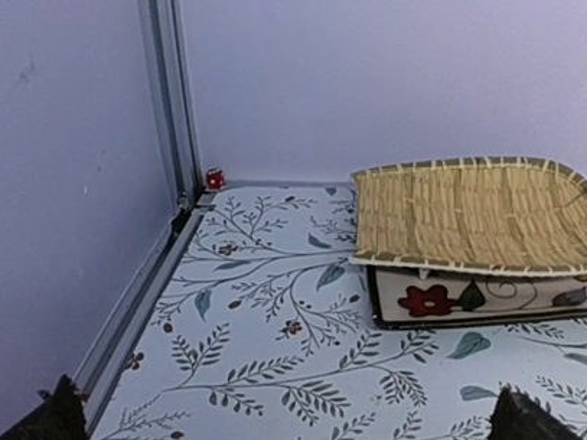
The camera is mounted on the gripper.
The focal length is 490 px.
The spot at pixel [573, 143] — depth?
A) 92 cm
B) 46 cm
B
How do the spot at pixel [427, 59] and the spot at pixel [209, 315] compare, which is closer to the camera?
A) the spot at pixel [209, 315]
B) the spot at pixel [427, 59]
A
Does the spot at pixel [26, 108] sit beyond the 42 cm mark from the camera?
A) Yes
B) No
B
What's the 3D distance the spot at pixel [67, 269] to the spot at pixel [209, 315]?
A) 7 cm
B) 11 cm
B
How far back from the lens is the spot at pixel [524, 77]?
A) 27 cm
B) 69 cm
C) 43 cm
D) 110 cm
C
At what distance from the camera does the spot at pixel [59, 306] appear?
A) 20 cm
B) 54 cm
C) 33 cm
C
In this picture, how far from the camera is the spot at pixel [67, 269]?
A) 18 cm
B) 34 cm
B
Between the spot at pixel [573, 143] and the spot at pixel [524, 77], how far is it?
A) 20 cm
B) 2 cm
C) 5 cm
D) 10 cm
D
